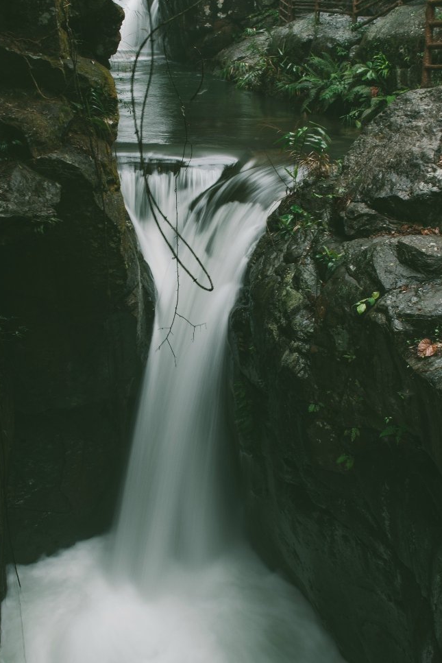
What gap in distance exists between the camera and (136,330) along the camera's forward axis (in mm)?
6565

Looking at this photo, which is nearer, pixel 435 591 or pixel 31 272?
pixel 435 591

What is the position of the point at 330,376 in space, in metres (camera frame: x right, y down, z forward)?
(0.76, 0.31, 5.05)

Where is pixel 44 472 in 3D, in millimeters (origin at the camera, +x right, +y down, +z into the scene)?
(-1678, 1335, 6827)

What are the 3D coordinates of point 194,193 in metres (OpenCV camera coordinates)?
(-0.30, -1.55, 8.37)

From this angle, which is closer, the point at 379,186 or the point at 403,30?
the point at 379,186

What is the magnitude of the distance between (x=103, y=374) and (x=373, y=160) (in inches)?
117

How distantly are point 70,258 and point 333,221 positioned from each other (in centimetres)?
208

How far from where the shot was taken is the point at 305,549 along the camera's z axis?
584 centimetres

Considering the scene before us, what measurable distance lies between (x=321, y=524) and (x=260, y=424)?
1051 mm

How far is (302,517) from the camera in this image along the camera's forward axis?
575 cm

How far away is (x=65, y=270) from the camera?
19.4 feet

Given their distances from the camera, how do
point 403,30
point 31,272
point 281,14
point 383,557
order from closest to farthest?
point 383,557 < point 31,272 < point 403,30 < point 281,14

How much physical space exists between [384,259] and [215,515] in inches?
130

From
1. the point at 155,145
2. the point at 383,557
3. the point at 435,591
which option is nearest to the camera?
the point at 435,591

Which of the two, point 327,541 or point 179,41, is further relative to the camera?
point 179,41

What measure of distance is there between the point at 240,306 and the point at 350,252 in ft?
5.45

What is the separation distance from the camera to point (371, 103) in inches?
488

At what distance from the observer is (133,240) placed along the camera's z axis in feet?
21.8

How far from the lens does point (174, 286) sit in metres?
7.39

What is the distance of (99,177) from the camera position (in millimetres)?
4834

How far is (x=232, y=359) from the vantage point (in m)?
6.74

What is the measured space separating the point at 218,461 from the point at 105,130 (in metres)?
3.19
